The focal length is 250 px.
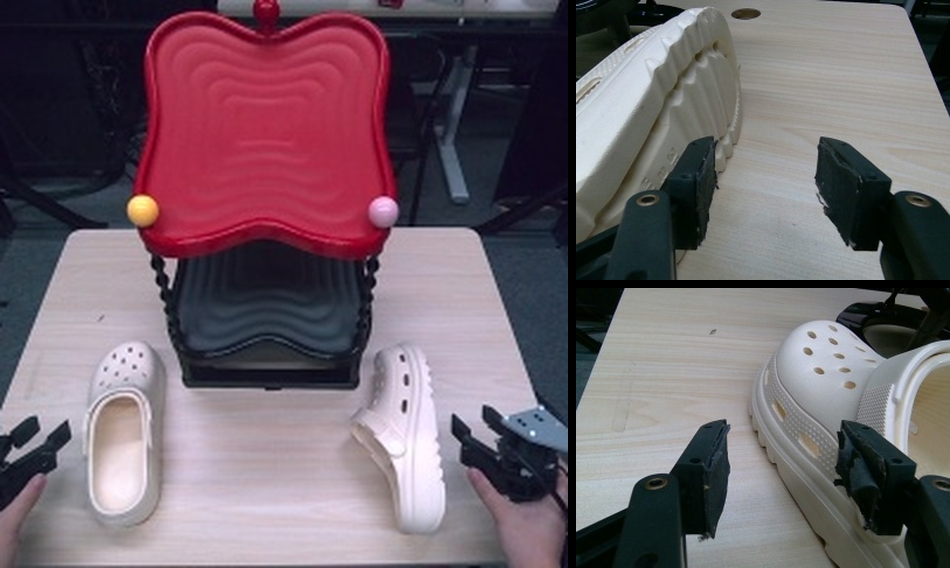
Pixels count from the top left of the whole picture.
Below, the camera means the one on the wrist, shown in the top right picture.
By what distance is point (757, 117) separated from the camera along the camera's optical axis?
24.1cm

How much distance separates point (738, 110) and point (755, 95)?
54 mm

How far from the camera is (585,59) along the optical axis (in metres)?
0.315

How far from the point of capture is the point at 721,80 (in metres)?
0.170

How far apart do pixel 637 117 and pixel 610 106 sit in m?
0.011

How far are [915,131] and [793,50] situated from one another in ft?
0.565

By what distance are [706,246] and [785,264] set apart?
50 millimetres

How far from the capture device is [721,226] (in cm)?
16.6

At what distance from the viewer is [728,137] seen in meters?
0.198

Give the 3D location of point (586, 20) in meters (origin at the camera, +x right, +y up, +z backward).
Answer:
(-0.123, 0.084, -0.167)

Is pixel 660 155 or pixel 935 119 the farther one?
pixel 935 119

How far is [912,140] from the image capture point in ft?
0.732

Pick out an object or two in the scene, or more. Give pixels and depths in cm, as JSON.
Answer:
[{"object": "ribbed sole", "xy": [689, 99], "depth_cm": 13.5}]

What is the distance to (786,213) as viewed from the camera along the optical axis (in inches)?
6.84

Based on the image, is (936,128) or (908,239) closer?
(908,239)

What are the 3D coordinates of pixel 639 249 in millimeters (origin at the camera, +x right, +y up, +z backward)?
(-25, -22, -50)

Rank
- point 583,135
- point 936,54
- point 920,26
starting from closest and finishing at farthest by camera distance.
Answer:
point 583,135 < point 936,54 < point 920,26

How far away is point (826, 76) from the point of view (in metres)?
0.288
